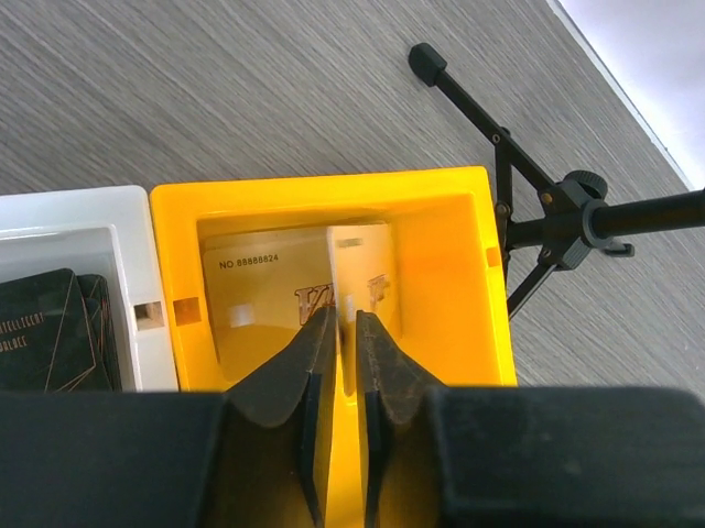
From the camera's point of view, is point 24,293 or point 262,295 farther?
point 262,295

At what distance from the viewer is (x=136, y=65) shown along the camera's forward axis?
201 millimetres

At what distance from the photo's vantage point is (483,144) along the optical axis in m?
0.283

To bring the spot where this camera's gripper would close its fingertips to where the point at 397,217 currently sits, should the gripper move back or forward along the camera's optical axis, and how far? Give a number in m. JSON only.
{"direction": "forward", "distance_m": 0.064}

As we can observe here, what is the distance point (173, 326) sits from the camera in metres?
0.128

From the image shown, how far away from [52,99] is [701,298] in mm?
446

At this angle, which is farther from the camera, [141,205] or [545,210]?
[545,210]

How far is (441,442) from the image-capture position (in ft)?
0.105

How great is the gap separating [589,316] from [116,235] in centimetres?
29.5

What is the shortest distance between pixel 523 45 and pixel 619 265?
0.164 metres

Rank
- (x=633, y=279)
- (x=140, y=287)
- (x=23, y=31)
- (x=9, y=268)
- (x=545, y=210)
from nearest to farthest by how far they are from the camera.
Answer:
(x=140, y=287), (x=9, y=268), (x=23, y=31), (x=545, y=210), (x=633, y=279)

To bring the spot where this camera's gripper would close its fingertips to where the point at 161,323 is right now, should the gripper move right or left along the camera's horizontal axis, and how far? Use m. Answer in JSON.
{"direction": "left", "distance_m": 0.048}

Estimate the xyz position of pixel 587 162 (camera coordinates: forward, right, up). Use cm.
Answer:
(32.4, 16.1, 7.0)

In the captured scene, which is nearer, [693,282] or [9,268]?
[9,268]

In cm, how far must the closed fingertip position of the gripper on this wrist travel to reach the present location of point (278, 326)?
6.0

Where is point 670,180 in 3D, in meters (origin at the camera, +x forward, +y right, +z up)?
(0.365, 0.246, 0.064)

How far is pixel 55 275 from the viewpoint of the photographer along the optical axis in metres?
0.166

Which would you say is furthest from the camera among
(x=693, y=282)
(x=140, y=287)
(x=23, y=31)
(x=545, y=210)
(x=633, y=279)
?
(x=693, y=282)

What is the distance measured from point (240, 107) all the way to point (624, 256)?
265mm

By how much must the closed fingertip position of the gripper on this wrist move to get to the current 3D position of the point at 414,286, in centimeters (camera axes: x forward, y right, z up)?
(6.8, 3.1, 0.8)

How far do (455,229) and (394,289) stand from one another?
0.166 ft

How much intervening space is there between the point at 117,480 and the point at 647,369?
1.269 feet

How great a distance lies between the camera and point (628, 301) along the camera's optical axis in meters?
0.334

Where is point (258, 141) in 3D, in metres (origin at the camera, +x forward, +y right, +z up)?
(0.222, -0.044, 0.057)

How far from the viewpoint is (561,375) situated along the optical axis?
301mm

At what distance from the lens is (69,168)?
0.188 meters

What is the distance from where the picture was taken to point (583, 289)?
12.41 inches
